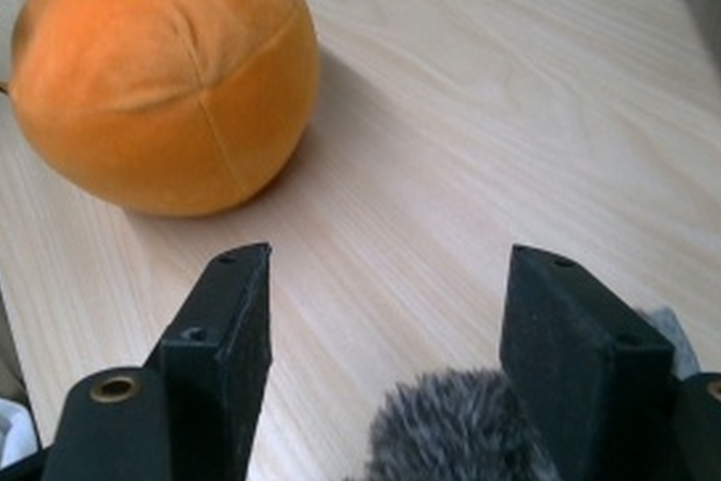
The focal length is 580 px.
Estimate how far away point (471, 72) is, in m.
0.27
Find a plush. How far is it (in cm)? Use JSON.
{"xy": [162, 88], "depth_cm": 18.4}
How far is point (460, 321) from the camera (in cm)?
19.8
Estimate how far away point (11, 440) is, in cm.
32.3
